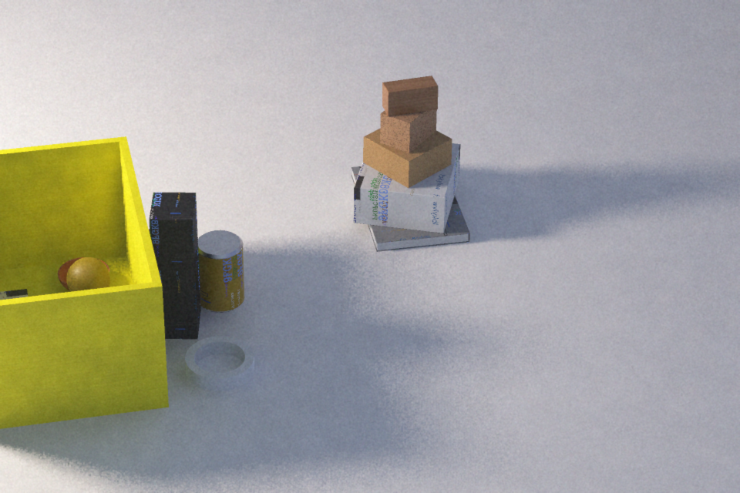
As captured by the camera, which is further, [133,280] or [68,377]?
[133,280]

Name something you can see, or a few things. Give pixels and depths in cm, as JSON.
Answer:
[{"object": "ball", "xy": [88, 275], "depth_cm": 339.7}, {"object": "block", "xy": [410, 95], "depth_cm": 355.0}]

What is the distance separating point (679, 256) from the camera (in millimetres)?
3593

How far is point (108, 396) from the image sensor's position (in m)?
3.235

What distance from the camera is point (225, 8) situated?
4243mm

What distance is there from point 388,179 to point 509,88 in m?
0.494

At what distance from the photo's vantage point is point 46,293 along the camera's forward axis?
3.492 metres

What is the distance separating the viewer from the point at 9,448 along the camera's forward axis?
125.66 inches

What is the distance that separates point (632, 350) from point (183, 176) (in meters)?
0.854

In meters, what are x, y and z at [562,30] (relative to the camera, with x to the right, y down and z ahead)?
(0.360, -0.405, 4.186)

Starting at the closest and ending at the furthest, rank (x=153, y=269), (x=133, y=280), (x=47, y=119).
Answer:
(x=153, y=269), (x=133, y=280), (x=47, y=119)

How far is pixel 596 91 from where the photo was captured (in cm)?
400.8

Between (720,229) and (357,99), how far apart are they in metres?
0.715

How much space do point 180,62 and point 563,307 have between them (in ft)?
3.212

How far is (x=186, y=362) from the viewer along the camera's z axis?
331.9 centimetres

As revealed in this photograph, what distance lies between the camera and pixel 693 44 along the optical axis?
13.609 ft

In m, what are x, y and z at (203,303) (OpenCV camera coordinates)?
(-0.258, 0.089, 3.457)
